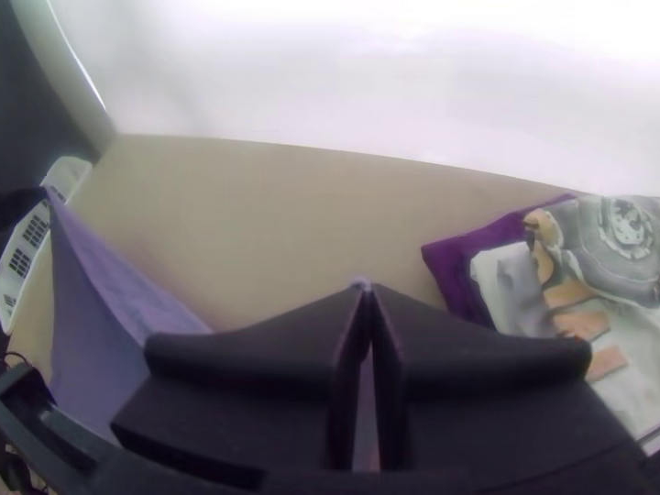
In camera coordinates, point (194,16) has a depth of 44.2 cm.
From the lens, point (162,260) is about 44.3 cm away.
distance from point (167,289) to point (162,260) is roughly 5.3 cm
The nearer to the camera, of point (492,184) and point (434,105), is point (492,184).
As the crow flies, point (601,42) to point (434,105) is 29.5 cm.
